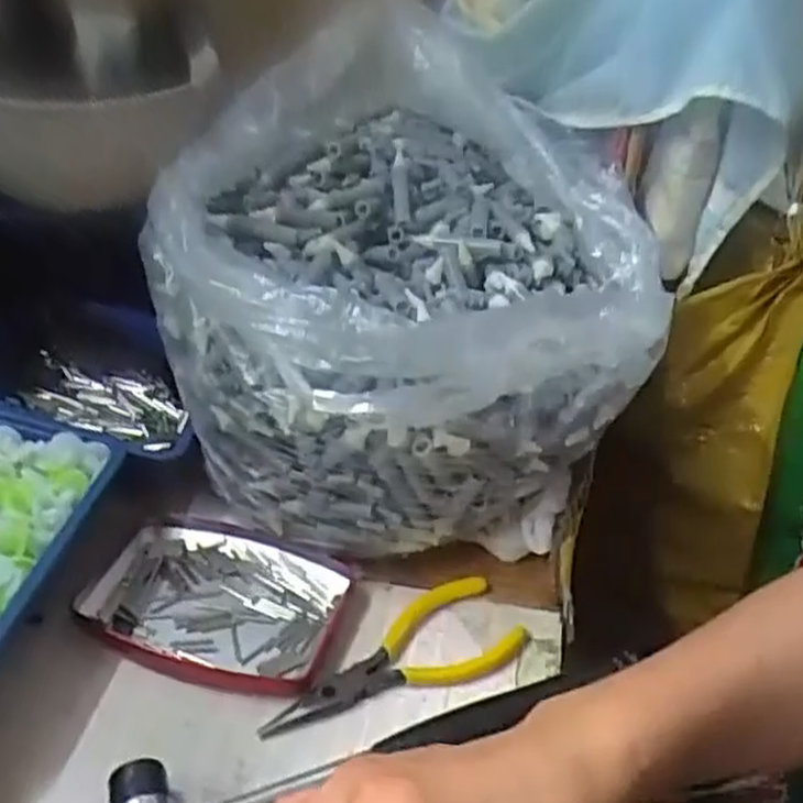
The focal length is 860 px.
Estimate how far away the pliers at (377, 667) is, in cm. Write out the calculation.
Opposite edges: (260, 737), (522, 626)
Physical span across the line of sight ≈ 13.1 cm
Span in pixels = √((522 - 260)² + (737 - 626)²) = 285 px
Depth = focal length × physical span / span in pixels = 860 × 13.1 / 285 = 39.5 cm
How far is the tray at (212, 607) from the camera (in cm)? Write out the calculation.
Opposite edges: (86, 587), (319, 664)
Physical span across the line of sight ≈ 11.9 cm
Span in pixels = √((319 - 86)² + (664 - 587)²) = 245 px
Depth = focal length × physical span / span in pixels = 860 × 11.9 / 245 = 41.8 cm
